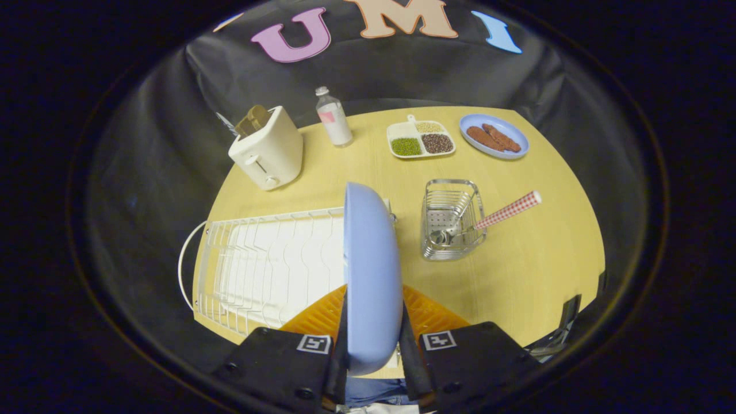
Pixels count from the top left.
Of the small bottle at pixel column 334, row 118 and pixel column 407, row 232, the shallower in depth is pixel column 407, row 232.
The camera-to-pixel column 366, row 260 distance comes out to 3.4 inches.
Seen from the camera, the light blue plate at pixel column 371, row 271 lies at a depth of 3.3 inches.
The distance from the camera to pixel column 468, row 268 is 10.3 inches.
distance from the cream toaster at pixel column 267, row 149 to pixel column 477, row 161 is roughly 18.6 inches
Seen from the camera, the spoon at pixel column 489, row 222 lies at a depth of 6.8 inches.
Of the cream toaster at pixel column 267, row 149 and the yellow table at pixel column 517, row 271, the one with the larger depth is the cream toaster.
